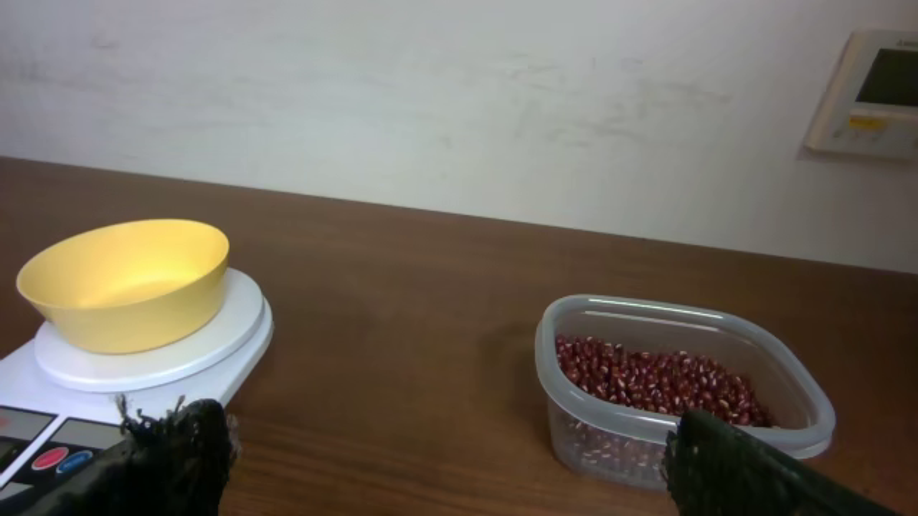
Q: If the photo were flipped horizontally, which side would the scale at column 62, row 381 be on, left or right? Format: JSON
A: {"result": "right"}
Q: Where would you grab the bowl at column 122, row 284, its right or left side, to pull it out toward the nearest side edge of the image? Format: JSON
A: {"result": "left"}
